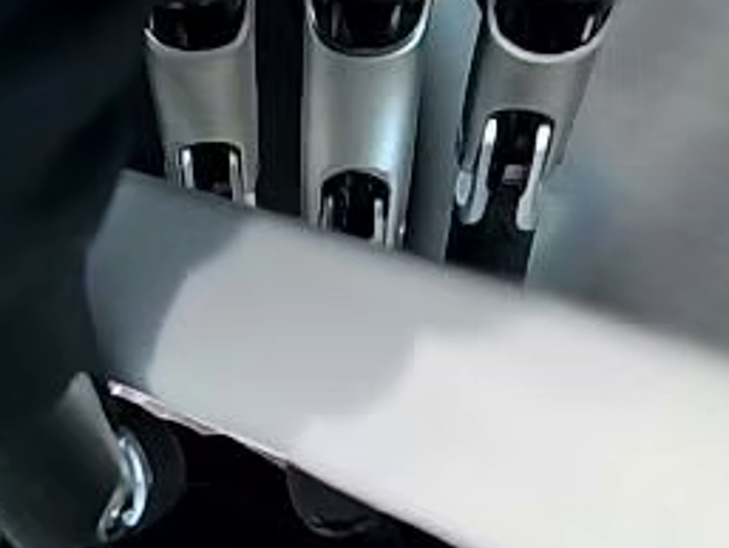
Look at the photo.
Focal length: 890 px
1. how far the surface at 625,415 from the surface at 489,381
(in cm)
1.3 centimetres
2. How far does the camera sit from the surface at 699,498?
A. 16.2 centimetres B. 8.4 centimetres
B.
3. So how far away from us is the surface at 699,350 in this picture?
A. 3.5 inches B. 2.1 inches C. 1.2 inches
A.
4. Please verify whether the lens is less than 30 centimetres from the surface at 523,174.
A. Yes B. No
A.
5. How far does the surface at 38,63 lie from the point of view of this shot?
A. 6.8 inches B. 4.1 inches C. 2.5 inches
C.
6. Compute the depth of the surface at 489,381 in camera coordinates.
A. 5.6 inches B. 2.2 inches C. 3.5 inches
C.
